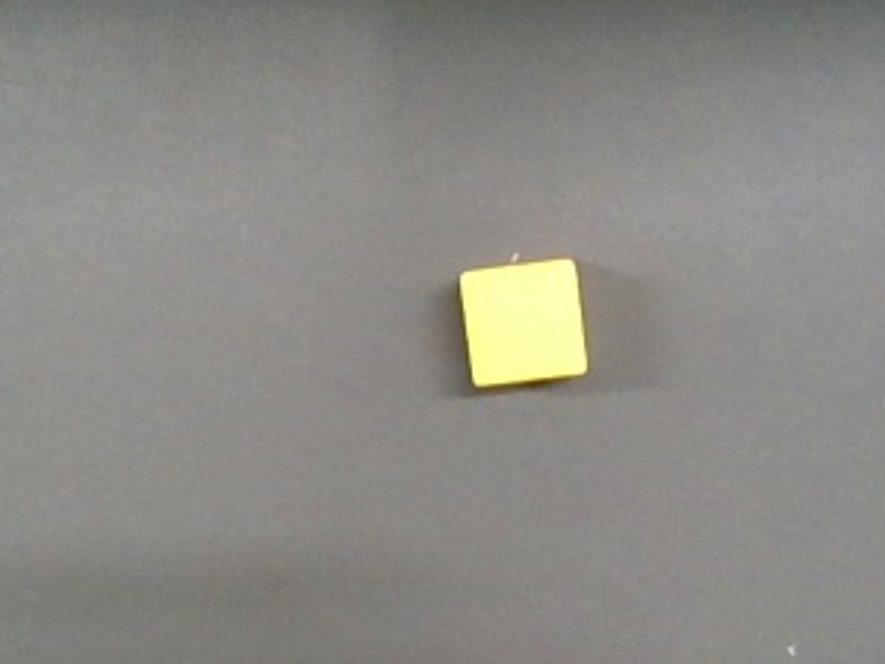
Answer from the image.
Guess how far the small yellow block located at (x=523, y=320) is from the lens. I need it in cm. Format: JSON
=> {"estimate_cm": 49.9}
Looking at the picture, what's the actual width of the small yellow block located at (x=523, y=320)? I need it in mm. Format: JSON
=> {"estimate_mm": 49}
